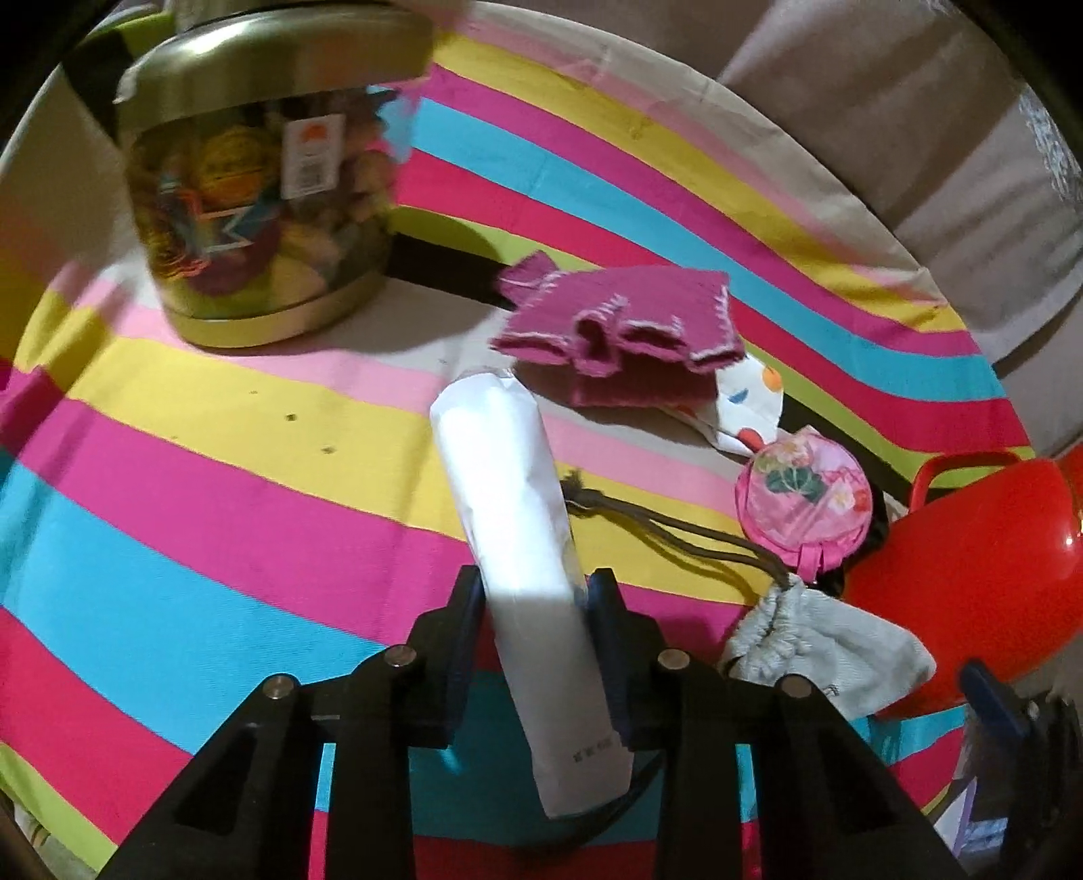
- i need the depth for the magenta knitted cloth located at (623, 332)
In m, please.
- 0.145 meters.
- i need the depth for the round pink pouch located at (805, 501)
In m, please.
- 0.169 meters.
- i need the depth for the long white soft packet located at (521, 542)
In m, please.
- 0.108 meters.
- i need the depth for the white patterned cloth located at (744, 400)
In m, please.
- 0.203 meters.
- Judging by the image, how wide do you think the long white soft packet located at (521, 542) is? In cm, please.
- 2.7 centimeters.
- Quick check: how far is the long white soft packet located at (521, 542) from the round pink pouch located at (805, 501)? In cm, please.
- 14.7 centimeters.
